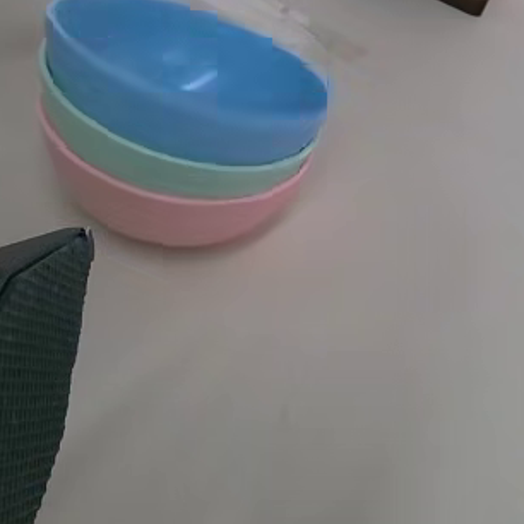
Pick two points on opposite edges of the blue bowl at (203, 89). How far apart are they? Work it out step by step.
Actual size ~ 12.2 cm
Edge pixels: (46, 34), (318, 129)
Size in pixels = sqrt((318 - 46)**2 + (129 - 34)**2) = 288 px
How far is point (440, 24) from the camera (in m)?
0.623
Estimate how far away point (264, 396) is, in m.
0.276
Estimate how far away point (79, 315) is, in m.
0.096
